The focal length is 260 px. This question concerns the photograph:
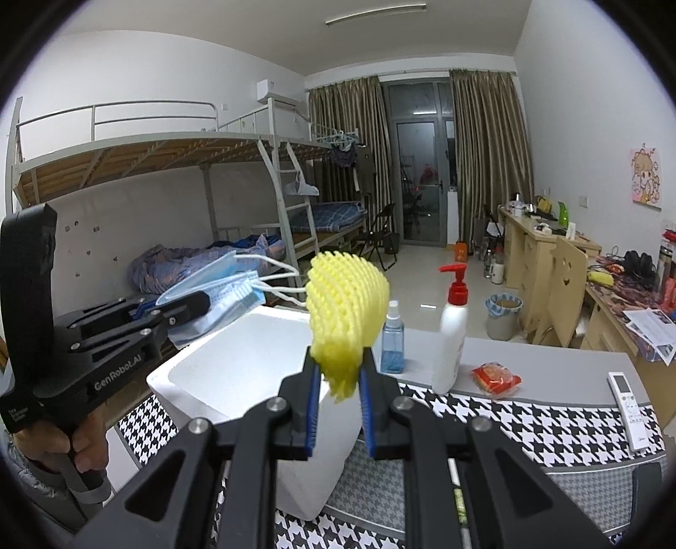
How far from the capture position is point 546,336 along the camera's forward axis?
41.66 inches

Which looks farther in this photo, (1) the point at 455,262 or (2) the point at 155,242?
(1) the point at 455,262

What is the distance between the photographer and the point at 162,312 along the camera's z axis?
13.9cm

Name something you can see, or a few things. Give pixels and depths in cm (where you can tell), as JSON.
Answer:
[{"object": "black-and-white houndstooth cloth", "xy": [528, 418], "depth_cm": 26.6}, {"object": "white remote", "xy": [632, 410]}, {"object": "counter", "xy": [549, 368], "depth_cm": 34.1}, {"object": "yellow foam net", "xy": [347, 292]}, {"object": "small blue spray bottle", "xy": [393, 342], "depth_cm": 39.8}, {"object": "masks", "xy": [220, 292], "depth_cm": 18.7}]

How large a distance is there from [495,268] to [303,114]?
3.61 meters

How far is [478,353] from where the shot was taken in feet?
1.40

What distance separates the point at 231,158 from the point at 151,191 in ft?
3.08

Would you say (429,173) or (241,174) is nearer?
(241,174)

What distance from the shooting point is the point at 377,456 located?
0.219 feet

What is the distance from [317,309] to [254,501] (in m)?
0.10

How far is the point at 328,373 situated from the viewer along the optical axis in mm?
108

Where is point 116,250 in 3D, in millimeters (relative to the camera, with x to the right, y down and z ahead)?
(-1818, -303, 1532)

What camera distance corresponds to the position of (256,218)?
304.0 cm

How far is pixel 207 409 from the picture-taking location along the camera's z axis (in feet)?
0.54

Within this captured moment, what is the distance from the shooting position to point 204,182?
89.74 inches

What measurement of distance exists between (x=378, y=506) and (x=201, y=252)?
2200 mm

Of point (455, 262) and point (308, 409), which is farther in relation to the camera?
point (455, 262)

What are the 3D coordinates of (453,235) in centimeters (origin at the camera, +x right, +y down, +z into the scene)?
(169.7, -76.9, 350.9)
